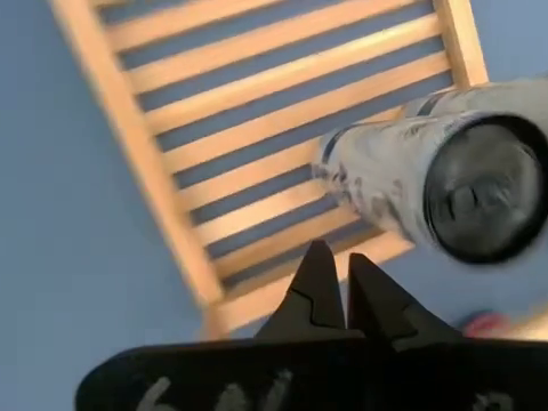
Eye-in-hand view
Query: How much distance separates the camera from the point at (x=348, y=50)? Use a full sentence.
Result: The point at (x=348, y=50) appears at a camera distance of 25.4 centimetres.
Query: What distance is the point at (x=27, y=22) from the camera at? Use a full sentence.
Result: The range from the camera to the point at (x=27, y=22) is 22.8 centimetres.
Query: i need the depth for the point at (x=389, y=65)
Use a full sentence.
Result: From where the picture was taken, the point at (x=389, y=65) is about 26.2 centimetres away.
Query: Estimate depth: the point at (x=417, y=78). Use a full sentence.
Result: The point at (x=417, y=78) has a depth from the camera of 26.5 centimetres.
